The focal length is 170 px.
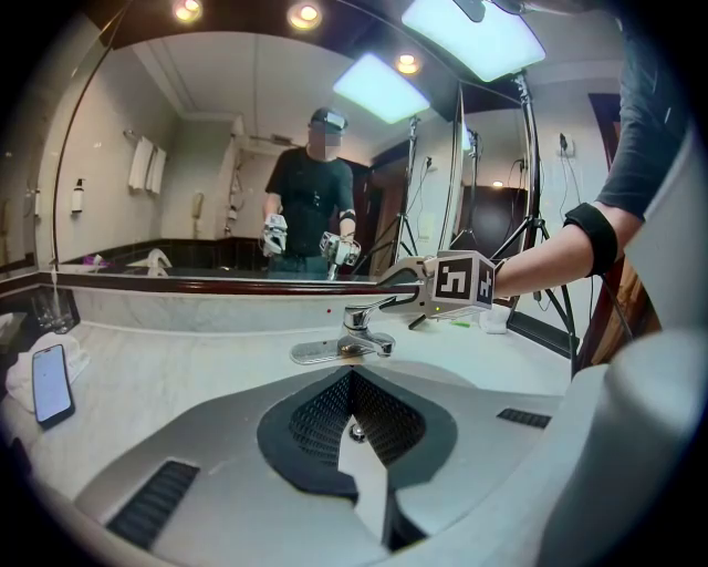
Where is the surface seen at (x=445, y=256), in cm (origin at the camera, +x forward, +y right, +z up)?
(20.9, 13.2, 3.6)

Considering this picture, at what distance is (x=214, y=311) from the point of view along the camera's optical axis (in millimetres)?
305

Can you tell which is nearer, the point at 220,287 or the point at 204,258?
the point at 220,287

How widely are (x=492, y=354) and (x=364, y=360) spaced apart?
0.406 meters

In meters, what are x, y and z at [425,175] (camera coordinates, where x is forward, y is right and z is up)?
(0.936, 0.504, 0.711)

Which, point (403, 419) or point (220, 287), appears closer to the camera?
point (403, 419)

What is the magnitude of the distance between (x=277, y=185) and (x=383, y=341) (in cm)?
96.3

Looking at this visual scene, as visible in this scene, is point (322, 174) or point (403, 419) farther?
point (322, 174)

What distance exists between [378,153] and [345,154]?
36.4 centimetres

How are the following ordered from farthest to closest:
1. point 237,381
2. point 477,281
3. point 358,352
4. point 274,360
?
point 358,352, point 274,360, point 237,381, point 477,281

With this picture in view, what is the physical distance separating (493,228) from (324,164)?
1013 mm

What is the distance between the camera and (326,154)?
82.0 centimetres

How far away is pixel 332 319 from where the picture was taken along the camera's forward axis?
1.475 ft

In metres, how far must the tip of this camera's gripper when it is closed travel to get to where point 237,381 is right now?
0.257

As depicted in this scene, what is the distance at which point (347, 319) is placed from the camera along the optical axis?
13.85 inches

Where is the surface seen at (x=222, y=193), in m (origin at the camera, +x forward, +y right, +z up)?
(1.281, -1.239, 0.876)

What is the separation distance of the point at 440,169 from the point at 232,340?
129.1 cm

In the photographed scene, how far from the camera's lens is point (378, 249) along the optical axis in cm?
101.3

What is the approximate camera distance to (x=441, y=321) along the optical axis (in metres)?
0.606

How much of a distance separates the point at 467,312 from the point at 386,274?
16.6cm

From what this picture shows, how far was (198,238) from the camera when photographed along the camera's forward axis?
1188mm

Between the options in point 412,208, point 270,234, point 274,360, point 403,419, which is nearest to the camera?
point 403,419

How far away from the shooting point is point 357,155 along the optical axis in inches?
62.52

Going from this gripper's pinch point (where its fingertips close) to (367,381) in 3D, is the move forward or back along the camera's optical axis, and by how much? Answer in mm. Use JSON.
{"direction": "back", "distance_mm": 24}

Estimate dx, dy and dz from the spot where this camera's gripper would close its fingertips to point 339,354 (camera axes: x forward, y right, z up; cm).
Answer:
(24.4, -3.1, -10.9)

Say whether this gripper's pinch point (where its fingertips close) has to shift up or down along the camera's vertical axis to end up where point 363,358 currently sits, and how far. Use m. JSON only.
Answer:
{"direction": "down", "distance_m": 0.119}

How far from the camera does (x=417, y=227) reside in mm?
1021
